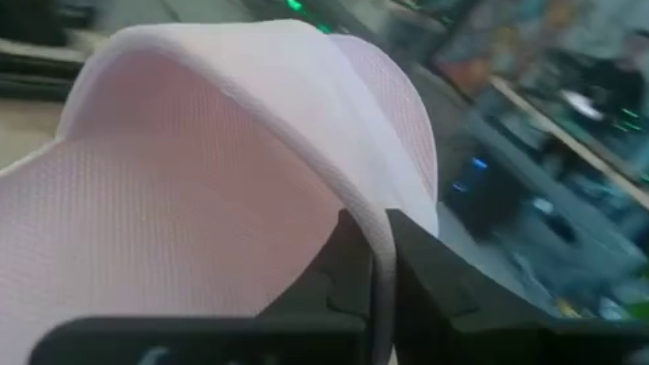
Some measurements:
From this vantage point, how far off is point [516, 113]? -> 327.0 centimeters, roughly.
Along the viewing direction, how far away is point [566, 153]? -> 306.9 centimeters, roughly.
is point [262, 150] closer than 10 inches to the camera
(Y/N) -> Y.
